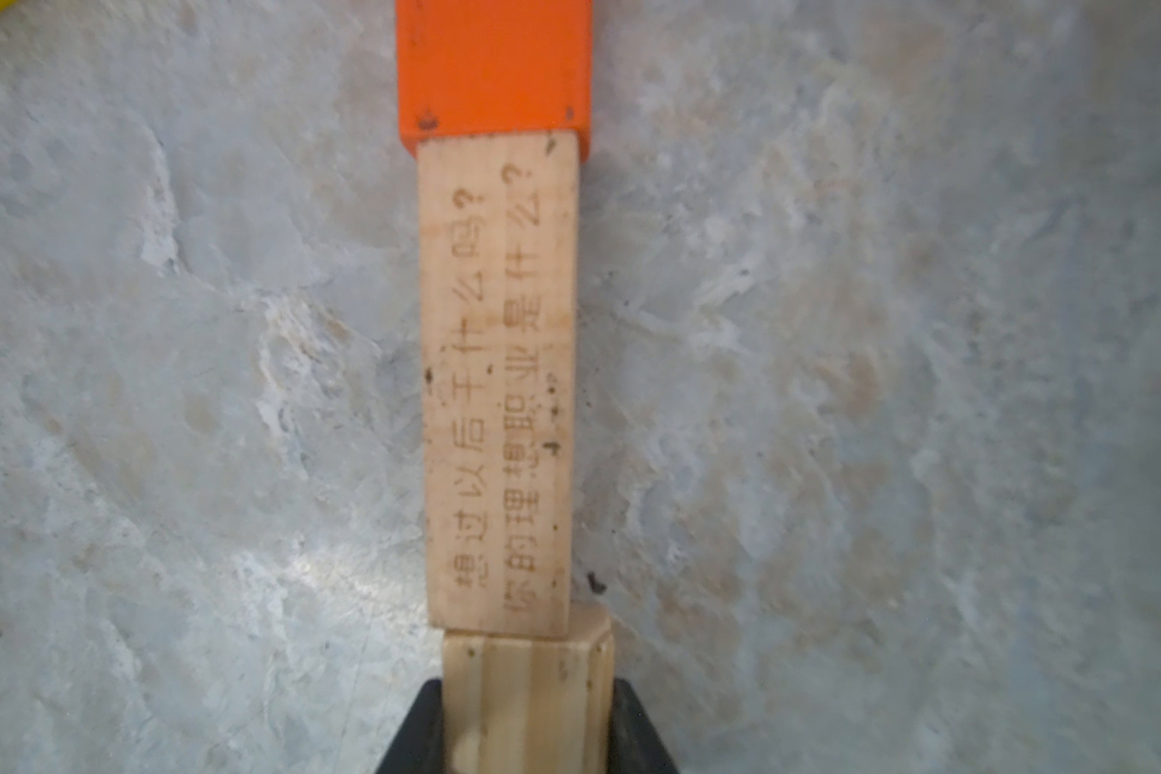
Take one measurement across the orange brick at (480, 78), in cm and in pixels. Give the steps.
Physical span ≈ 2.9 cm
Edges: (398, 78), (591, 78)
Span in pixels = 591 - 398 = 193 px
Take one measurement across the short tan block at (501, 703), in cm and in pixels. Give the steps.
Physical span ≈ 2.9 cm
Edges: (442, 702), (611, 706)
Span in pixels = √((611 - 442)² + (706 - 702)²) = 169 px
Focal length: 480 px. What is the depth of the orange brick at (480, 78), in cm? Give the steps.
Distance from the camera = focal length · physical span / span in pixels = 480 · 2.9 / 193 = 7.2 cm
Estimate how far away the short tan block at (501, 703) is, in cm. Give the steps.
Distance from the camera = focal length · physical span / span in pixels = 480 · 2.9 / 169 = 8.2 cm
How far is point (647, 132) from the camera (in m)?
0.084
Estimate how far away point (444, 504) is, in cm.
8.2
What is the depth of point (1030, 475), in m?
0.083
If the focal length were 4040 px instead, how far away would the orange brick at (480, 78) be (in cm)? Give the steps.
Distance from the camera = focal length · physical span / span in pixels = 4040 · 2.9 / 193 = 60.7 cm
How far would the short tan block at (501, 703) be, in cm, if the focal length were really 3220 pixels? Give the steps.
Distance from the camera = focal length · physical span / span in pixels = 3220 · 2.9 / 169 = 55.3 cm
